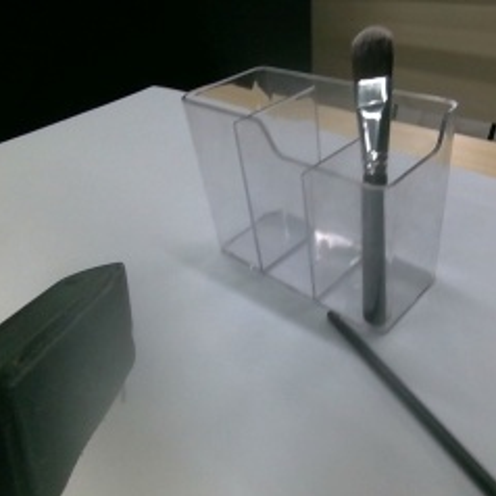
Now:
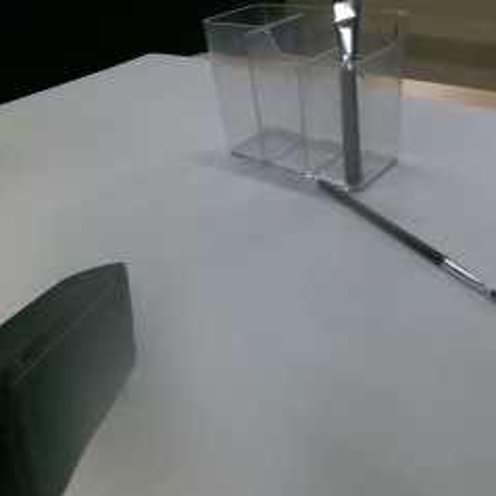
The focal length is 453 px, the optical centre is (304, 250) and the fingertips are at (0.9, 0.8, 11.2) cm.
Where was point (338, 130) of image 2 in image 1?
[356, 237]
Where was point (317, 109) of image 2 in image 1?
[327, 208]
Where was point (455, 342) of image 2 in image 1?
out of view
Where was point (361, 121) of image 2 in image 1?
[388, 249]
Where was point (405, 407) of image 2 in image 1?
out of view
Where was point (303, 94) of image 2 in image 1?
[308, 192]
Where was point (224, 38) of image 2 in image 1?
[209, 125]
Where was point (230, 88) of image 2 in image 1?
[217, 180]
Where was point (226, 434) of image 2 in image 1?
out of view
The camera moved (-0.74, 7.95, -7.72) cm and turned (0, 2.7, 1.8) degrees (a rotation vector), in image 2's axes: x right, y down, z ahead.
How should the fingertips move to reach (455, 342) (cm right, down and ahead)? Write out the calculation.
In image 1: out of view, so can't triangulate
Estimated depth ≈ 19.8 cm
Right of the camera = (x − centre x) × depth ÷ focal length = (455 − 304) × 19.8 ÷ 453 = 6.6 cm
Down from the camera = (y − centre y) × depth ÷ focal length = (342 − 250) × 19.8 ÷ 453 = 4.0 cm
Offset = (right, down, depth) − fingertips = (6.6, 4.0, 19.8) − (0.9, 0.8, 11.2) = (5.7, 3.2, 8.6) cm
Between the fingers? no
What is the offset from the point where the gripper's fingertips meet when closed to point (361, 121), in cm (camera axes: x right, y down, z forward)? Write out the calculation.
In image 1: (388, 249)
Lens distortion: small
Without the rotation = (388, 249) rotated by (0, -2.7, -1.8) degrees = (366, 247)
Parallax in y = 247 − 121 = 126 px
Pixels from centre = 247 − 250 = -3 px
Depth = (focal length × move down − pixels from centre × move ahead) ÷ parallax = (453 × 7.95 − (-3) × (-7.72)) ÷ 126 = (3601.35 − 23.16) ÷ 126 = 3578.19 ÷ 126 = 28.4 cm
Right of the camera = (x − centre x) × depth ÷ focal length = (361 − 304) × 28.4 ÷ 453 = 3.6 cm
Down from the camera = (y − centre y) × depth ÷ focal length = (121 − 250) × 28.4 ÷ 453 = -8.1 cm
Offset = (right, down, depth) − fingertips = (3.6, -8.1, 28.4) − (0.9, 0.8, 11.2) = (2.7, -8.9, 17.2) cm
Between the fingers? no
